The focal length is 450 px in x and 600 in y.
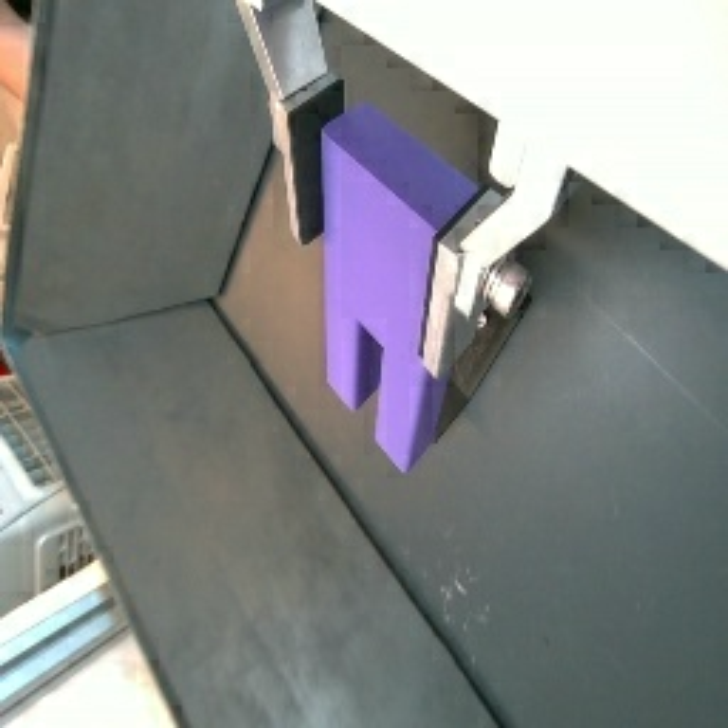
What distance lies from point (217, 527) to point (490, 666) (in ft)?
0.889

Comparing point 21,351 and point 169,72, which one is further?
point 21,351

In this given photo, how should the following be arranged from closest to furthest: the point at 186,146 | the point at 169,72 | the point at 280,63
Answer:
the point at 280,63
the point at 169,72
the point at 186,146

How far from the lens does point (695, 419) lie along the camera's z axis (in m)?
0.286

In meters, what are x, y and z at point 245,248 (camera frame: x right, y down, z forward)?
(-0.122, -0.096, 0.492)

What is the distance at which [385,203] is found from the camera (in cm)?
12.5

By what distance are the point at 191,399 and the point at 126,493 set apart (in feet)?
0.314

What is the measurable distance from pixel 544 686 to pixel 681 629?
0.108m

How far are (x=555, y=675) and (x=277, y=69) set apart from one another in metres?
0.385

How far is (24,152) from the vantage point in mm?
439

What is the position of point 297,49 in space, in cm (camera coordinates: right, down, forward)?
(-1.7, -6.7, 12.6)

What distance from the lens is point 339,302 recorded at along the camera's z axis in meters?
0.171

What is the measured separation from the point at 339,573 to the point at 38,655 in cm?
28.9

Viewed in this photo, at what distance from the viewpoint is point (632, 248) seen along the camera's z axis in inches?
11.58

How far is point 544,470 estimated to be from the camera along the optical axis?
13.45 inches

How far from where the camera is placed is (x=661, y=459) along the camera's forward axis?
0.299 m

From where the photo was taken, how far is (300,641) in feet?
1.318

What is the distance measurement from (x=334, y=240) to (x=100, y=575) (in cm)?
49.4

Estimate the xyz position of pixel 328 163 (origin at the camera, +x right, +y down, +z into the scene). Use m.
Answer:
(-0.009, -0.047, 0.139)

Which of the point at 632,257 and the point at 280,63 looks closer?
the point at 280,63

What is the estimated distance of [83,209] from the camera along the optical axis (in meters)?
0.464

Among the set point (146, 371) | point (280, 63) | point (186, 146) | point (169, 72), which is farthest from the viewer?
point (146, 371)

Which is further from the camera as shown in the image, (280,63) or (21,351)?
(21,351)
